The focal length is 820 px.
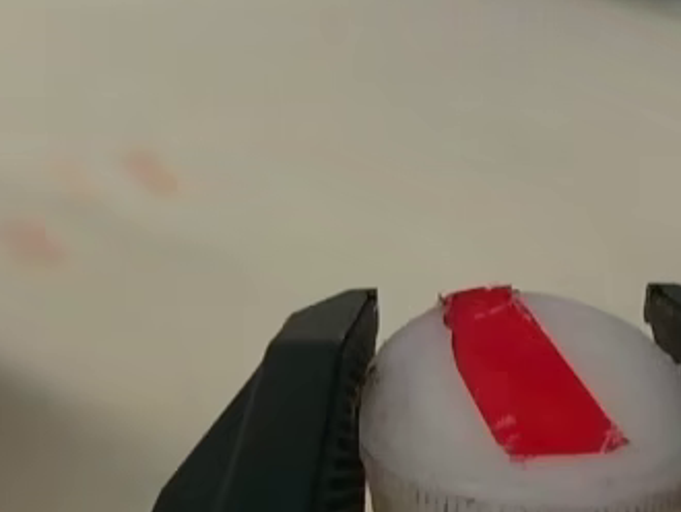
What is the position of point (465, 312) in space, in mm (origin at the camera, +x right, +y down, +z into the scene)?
(14, 6, 87)

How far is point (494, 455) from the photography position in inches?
2.83

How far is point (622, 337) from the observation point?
0.08 m

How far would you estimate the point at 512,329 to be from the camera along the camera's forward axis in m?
0.08

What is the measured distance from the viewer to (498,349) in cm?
8.2

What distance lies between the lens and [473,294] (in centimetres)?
8.9

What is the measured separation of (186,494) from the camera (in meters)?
0.07

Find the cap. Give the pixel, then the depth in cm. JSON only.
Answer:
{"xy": [529, 449], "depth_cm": 7.2}

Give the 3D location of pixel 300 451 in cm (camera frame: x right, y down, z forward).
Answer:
(-0.3, 1.6, 6.8)

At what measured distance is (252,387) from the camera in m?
0.08

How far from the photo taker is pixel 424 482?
0.07 meters
